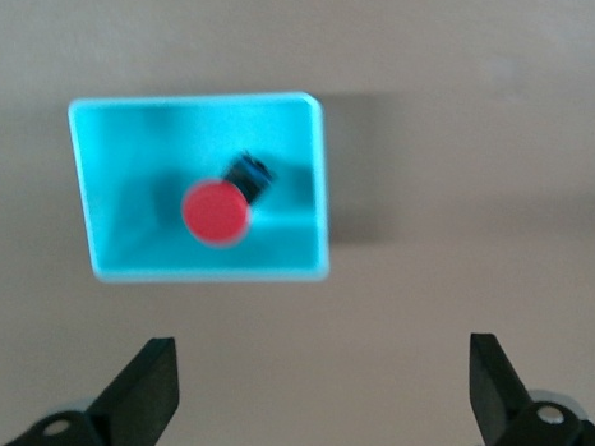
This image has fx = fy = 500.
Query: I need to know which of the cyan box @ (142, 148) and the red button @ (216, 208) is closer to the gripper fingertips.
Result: the red button
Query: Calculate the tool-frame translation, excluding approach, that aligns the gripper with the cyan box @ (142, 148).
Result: 13.9 cm to the left, 5.4 cm up
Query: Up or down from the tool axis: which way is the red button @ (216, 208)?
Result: up
